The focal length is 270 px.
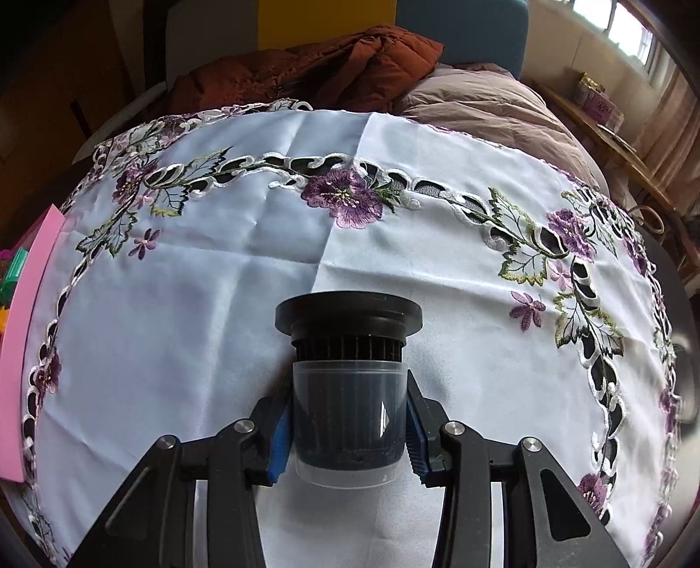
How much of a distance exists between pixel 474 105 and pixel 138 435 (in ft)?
1.752

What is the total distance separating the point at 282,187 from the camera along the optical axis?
177mm

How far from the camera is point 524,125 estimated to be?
0.903ft

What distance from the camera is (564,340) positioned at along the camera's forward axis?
13.5cm

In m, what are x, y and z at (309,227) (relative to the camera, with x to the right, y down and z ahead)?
(-0.024, -0.049, 0.161)

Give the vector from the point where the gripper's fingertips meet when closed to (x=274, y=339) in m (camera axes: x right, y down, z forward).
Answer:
(-0.037, -0.020, 0.001)

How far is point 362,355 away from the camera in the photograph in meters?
0.088

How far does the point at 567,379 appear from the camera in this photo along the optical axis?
124 millimetres

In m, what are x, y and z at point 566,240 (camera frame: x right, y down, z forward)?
(0.192, -0.058, 0.173)

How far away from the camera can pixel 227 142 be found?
20.7cm

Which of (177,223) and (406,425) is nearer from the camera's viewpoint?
(406,425)

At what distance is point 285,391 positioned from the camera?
9.6 centimetres

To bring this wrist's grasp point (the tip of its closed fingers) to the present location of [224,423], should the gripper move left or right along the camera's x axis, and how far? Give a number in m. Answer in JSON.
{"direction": "left", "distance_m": 0.060}

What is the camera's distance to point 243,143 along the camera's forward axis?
0.671 ft

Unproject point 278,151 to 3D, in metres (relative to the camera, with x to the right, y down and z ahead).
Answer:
(-0.059, -0.131, 0.196)

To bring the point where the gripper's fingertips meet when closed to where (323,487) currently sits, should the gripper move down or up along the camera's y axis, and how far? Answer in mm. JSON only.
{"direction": "down", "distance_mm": 44}

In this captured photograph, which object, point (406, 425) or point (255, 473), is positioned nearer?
point (255, 473)

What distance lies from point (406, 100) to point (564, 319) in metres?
0.416

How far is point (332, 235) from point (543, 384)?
0.518 ft

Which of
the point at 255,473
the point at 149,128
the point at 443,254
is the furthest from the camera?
the point at 149,128

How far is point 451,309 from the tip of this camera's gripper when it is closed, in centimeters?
6.7

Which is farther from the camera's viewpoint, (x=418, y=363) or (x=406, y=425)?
(x=418, y=363)

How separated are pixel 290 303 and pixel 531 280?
0.160m

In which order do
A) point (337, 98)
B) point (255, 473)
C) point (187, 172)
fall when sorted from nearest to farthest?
point (255, 473) < point (187, 172) < point (337, 98)

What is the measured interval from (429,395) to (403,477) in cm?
4.3

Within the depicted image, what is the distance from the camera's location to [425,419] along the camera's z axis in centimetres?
8.2

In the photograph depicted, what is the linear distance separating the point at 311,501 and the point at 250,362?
73 millimetres
